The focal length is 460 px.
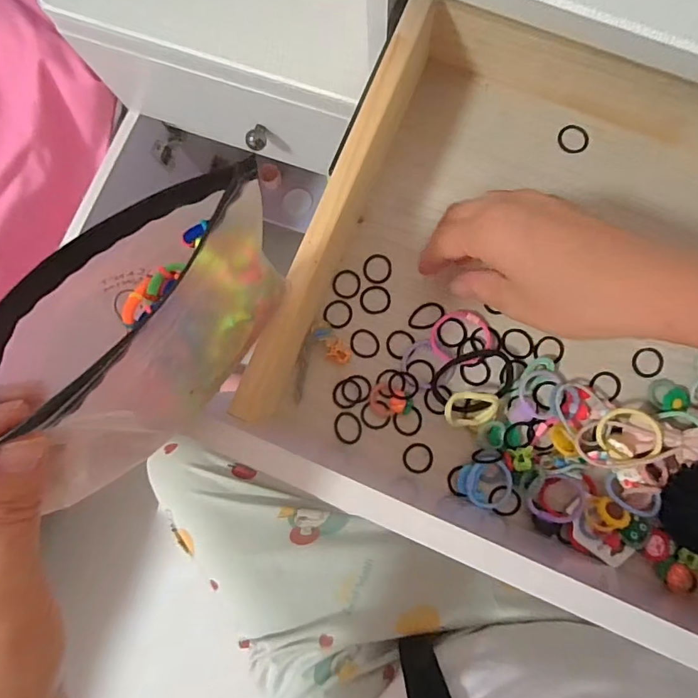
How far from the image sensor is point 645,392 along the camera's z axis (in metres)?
0.312

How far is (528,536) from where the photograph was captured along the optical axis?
312 millimetres

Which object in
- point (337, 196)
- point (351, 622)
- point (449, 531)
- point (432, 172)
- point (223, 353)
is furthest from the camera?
point (351, 622)

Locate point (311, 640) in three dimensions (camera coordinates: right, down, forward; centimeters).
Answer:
(-3.4, 26.5, 42.9)

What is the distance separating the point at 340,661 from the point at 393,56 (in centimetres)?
48.2

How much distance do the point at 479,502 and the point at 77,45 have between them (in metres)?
0.564

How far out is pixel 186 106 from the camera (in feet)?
1.885

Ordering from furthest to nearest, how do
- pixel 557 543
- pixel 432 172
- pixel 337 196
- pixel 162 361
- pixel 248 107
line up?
pixel 248 107
pixel 432 172
pixel 557 543
pixel 337 196
pixel 162 361

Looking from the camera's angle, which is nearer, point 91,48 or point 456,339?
point 456,339

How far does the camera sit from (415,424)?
320mm

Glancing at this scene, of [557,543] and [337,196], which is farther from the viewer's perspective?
[557,543]

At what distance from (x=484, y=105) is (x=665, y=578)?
34.2 centimetres

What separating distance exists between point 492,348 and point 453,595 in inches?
9.45

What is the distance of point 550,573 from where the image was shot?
0.753 feet

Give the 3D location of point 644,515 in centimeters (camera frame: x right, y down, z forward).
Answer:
(18.6, 10.4, 29.3)

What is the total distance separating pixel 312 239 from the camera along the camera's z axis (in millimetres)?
271

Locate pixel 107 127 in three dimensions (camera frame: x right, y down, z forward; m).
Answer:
(-0.290, -0.267, 0.551)

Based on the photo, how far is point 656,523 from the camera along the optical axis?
30.6 cm

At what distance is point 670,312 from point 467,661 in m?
0.317

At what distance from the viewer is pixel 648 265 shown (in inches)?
7.79

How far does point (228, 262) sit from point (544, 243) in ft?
0.472

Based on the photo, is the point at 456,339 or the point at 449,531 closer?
the point at 449,531

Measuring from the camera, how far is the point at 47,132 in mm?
520
